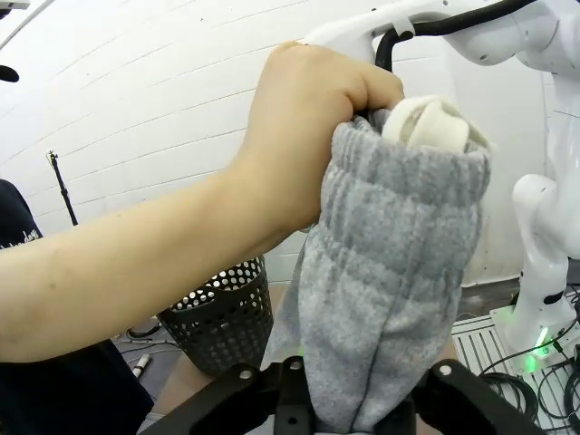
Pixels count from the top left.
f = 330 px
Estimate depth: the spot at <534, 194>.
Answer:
0.5 meters
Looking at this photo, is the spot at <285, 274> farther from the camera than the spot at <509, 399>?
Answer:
yep
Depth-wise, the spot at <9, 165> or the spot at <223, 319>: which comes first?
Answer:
the spot at <223, 319>
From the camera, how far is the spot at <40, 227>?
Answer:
2.3 meters
